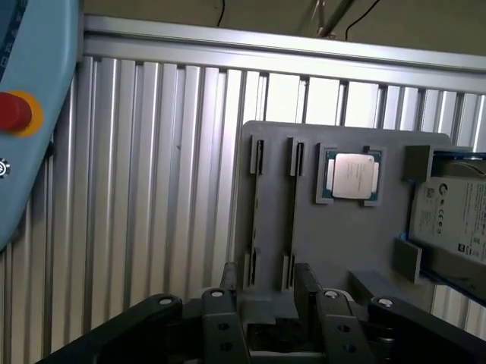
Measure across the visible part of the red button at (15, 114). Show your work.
Actual size ≈ 2.7 cm
Opposite edges: (15, 95), (15, 130)
Size in the image = 130 - 95 = 35 px
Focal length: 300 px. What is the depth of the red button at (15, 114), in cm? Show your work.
Depth = focal length × actual size / size in the image = 300 × 2.7 / 35 = 23.1 cm
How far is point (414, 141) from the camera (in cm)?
29.2
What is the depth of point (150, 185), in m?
0.297
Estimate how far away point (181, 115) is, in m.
0.295
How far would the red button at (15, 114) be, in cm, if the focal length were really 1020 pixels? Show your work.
Depth = focal length × actual size / size in the image = 1020 × 2.7 / 35 = 78.7 cm
